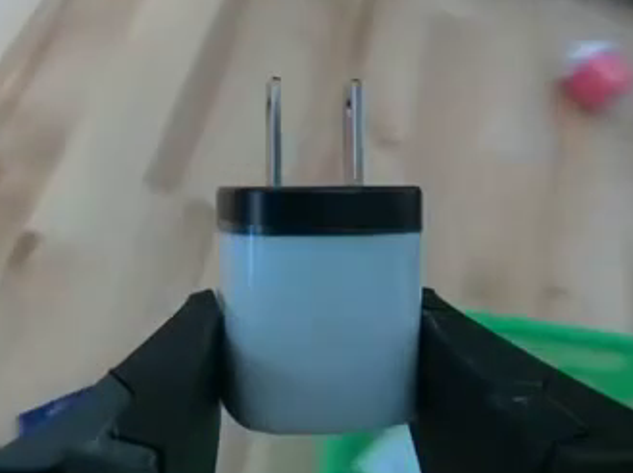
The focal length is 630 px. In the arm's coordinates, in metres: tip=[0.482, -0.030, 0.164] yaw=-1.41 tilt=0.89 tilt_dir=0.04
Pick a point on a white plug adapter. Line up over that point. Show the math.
White plug adapter: at (320, 308)
Going straight down, the gripper lands at: (313, 316)
Error right in the image ≈ -0.006 m
Error up in the image ≈ -0.009 m
Image right, in the arm's axes = (cos(yaw), sin(yaw)) = (cos(-1.41), sin(-1.41)) = (0.160, -0.987)
Image up, in the arm's axes = (-sin(yaw), cos(yaw)) = (0.987, 0.160)
Move = error right × image right + error up × image up = -0.006 × (0.160, -0.987) + (-0.009) × (0.987, 0.160) = (-0.010, 0.004) m
New position = tip + move = (0.482, -0.030) + (-0.010, 0.004) = (0.472, -0.026) m
Distance to move = √((-0.010)² + 0.004²) = 0.011 m
Lined up before moving (within 0.02 m)? 0.011 < 0.02, so yes
